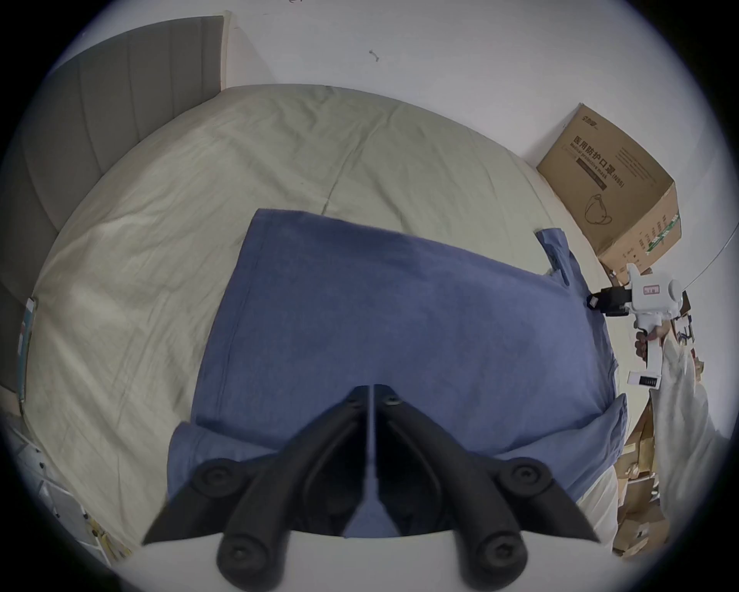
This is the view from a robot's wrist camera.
The z-distance from the camera to the spot at [255, 216] is 7.3 in.
The camera sees the spot at [517, 172] at a depth of 21.2 in.
The image puts the spot at [415, 146] at a depth of 14.4 in.
From the viewpoint of this photo, the spot at [358, 105] is 17.8 in away.
The spot at [446, 398] is at a depth of 5.8 in.
Along the camera's viewing axis, the spot at [203, 365] is 4.6 in out.
The depth of the spot at [333, 154] is 10.8 in.
